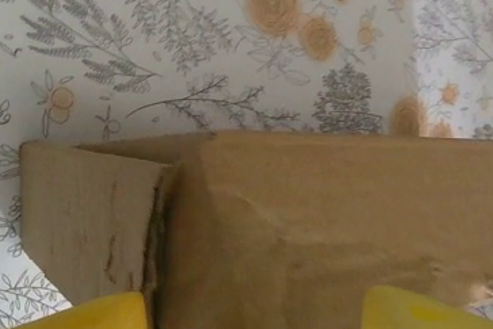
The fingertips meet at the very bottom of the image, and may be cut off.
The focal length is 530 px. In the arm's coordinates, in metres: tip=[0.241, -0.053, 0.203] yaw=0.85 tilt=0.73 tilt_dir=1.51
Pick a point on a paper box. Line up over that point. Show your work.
Paper box: at (255, 237)
Spot straight below the gripper: (178, 273)
Offset right in the picture ≈ 0.015 m
Offset up in the picture ≈ 0.008 m
Picture right, in the arm's axes = (cos(yaw), sin(yaw)) = (cos(0.85), sin(0.85)) = (0.660, 0.751)
Picture up, in the arm's axes = (-sin(yaw), cos(yaw)) = (-0.751, 0.660)
Move = offset right * picture right + offset up * picture up = 0.015 * (0.660, 0.751) + 0.008 * (-0.751, 0.660) = (0.004, 0.017) m
New position = tip + move = (0.241, -0.053) + (0.004, 0.017) = (0.245, -0.036) m
Distance to move = sqrt(0.004^2 + 0.017^2) = 0.017 m
Lined up before the move (within 0.02 m)? 0.017 < 0.02, so yes
